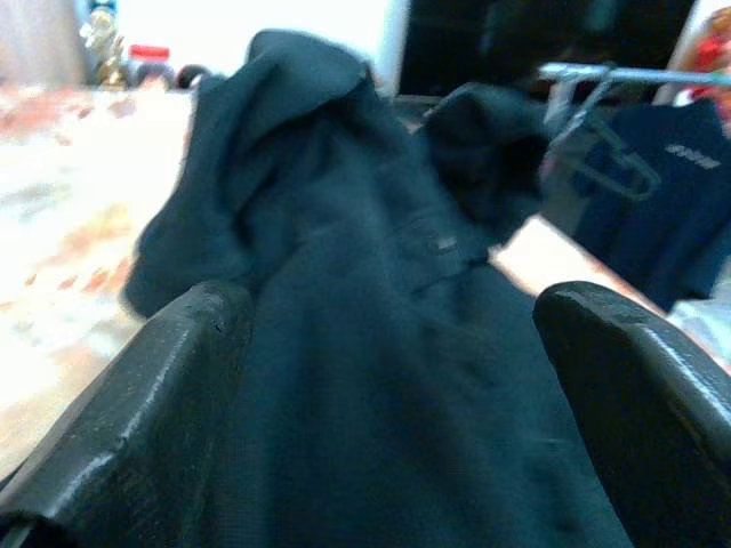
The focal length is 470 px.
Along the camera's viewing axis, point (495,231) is 10.8 inches out.
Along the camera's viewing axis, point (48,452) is 2.1 inches out.
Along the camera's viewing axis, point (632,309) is 3.1 inches out.
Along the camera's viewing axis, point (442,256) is 7.8 inches out.
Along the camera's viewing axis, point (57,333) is 9.5 inches out.
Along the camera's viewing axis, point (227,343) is 3.3 inches out.
